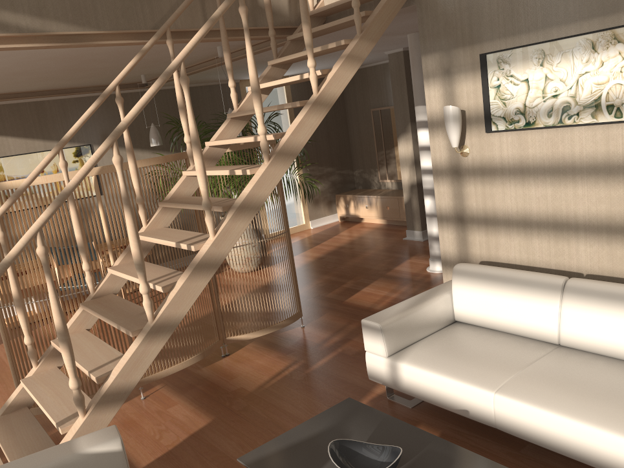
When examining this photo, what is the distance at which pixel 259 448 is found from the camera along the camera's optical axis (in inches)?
105

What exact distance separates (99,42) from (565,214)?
10.1ft

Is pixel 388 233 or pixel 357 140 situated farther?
pixel 357 140

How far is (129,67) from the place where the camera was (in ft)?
12.0

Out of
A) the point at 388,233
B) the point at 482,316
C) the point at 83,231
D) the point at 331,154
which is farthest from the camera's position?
the point at 331,154

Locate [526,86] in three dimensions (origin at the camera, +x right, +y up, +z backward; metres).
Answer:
(1.27, 0.87, -3.38)

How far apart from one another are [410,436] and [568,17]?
2358 millimetres

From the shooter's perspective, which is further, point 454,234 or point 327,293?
point 327,293

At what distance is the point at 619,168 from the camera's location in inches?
122

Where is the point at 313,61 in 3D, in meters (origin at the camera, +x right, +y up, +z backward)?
(0.01, 1.02, -3.39)

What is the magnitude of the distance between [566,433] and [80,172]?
7.96 ft

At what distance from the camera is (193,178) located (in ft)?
13.0

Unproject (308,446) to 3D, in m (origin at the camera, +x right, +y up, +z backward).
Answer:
(-0.02, -0.98, -2.63)

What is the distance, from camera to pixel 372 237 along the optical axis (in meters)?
7.99

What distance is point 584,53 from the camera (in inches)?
121

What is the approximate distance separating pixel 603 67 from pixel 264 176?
190 centimetres

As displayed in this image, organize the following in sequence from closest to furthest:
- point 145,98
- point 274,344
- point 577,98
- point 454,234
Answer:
point 145,98 → point 577,98 → point 454,234 → point 274,344

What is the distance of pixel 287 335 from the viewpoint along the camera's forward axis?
4.84 meters

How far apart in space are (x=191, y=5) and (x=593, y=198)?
291 cm

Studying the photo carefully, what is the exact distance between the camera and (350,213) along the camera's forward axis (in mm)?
9168

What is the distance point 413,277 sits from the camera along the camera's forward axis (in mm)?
5911

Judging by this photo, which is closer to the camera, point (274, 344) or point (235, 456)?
point (235, 456)

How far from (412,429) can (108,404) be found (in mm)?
1452
